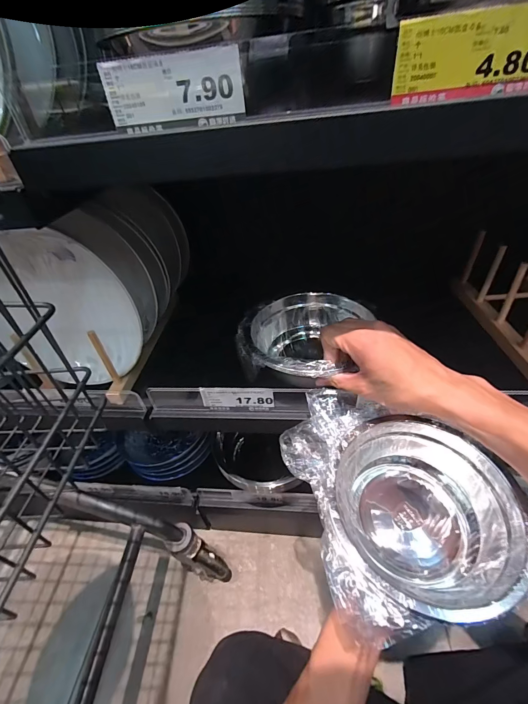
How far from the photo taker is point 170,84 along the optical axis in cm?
20.7

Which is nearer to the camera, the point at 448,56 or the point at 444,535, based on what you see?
the point at 448,56

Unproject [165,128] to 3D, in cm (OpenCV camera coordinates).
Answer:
(-6.9, -15.5, 22.3)

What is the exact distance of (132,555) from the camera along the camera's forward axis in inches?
19.68

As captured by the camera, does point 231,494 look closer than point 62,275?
No

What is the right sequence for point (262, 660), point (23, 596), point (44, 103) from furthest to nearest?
point (23, 596)
point (262, 660)
point (44, 103)

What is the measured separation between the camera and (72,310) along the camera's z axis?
1.417ft

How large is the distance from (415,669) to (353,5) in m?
0.813

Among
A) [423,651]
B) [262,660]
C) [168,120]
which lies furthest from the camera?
[423,651]

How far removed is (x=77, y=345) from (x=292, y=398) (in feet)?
1.034

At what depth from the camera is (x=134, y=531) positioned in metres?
0.517

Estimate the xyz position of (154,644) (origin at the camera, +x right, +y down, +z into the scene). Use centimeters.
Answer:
(-18.8, 50.2, 55.2)

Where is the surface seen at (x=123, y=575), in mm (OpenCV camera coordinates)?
(-209, 334, 479)

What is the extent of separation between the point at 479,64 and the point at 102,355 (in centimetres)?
43.6

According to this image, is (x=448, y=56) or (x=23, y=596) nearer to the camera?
(x=448, y=56)

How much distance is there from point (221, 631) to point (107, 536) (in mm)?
312

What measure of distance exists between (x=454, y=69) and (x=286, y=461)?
32.6 centimetres

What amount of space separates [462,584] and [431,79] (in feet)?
1.263

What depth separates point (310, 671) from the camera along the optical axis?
307 mm

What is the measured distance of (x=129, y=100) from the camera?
0.215 metres

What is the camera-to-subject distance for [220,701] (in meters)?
0.329

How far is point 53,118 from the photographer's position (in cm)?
30.7

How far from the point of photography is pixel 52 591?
0.629 metres
